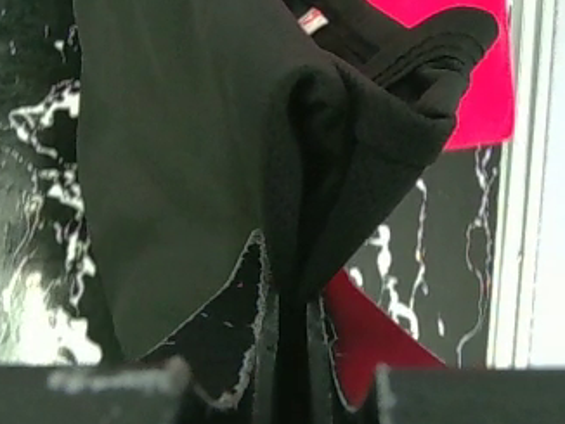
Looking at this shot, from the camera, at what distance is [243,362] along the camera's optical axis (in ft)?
0.269

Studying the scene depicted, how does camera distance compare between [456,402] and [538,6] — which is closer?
[456,402]

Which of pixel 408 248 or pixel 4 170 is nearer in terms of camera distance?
pixel 4 170

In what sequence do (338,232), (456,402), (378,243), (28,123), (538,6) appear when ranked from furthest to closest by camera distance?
(538,6), (378,243), (28,123), (338,232), (456,402)

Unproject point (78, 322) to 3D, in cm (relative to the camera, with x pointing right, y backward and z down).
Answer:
(-10.8, -36.9, 5.8)

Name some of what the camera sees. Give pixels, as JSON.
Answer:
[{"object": "black shirt", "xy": [188, 113]}]

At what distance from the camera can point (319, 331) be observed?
94 mm

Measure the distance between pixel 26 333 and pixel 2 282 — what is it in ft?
0.097

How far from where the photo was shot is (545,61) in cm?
45.3

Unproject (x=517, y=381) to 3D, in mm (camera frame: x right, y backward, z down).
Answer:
(11, -34, 8)

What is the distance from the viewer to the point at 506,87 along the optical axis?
1.285 ft

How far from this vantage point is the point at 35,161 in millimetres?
348

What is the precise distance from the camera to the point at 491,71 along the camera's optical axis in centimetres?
38.7

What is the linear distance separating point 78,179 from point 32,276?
0.056 meters

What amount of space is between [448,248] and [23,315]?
0.251 metres

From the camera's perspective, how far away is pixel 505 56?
0.387 metres

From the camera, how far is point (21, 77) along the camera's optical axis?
0.339m

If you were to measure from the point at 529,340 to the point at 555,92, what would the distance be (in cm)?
17.0
